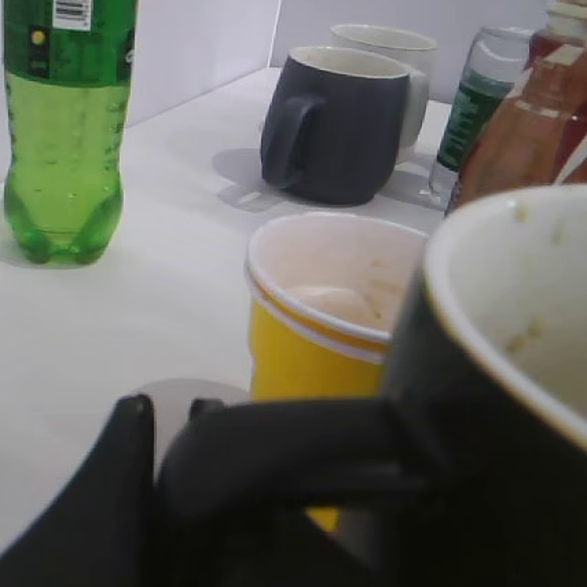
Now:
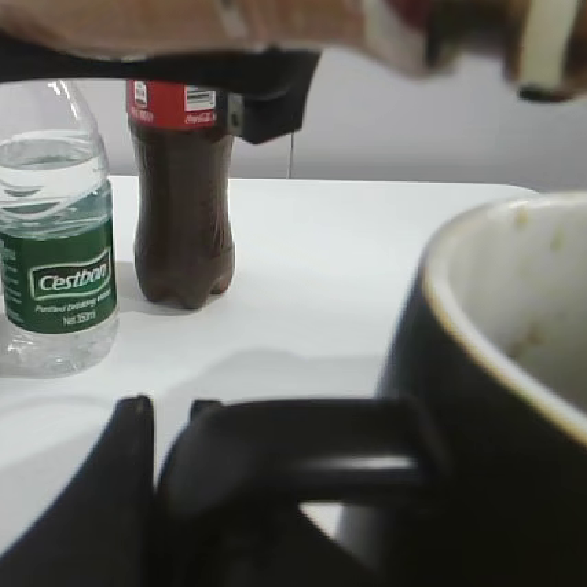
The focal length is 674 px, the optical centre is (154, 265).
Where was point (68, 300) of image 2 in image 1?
hidden
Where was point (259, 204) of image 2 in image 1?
out of view
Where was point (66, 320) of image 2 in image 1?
hidden
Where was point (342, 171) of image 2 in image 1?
out of view
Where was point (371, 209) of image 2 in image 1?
out of view
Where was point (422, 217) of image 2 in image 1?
out of view
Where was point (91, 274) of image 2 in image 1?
hidden
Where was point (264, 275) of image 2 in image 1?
out of view
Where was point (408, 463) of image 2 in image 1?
on the gripper
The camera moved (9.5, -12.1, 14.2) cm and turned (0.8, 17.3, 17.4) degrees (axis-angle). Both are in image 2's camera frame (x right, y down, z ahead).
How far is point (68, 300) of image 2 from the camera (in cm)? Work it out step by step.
In image 1: hidden, so can't triangulate
Estimated depth ≈ 32.7 cm
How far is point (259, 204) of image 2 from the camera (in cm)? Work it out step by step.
In image 1: out of view, so can't triangulate
Estimated depth ≈ 53.4 cm
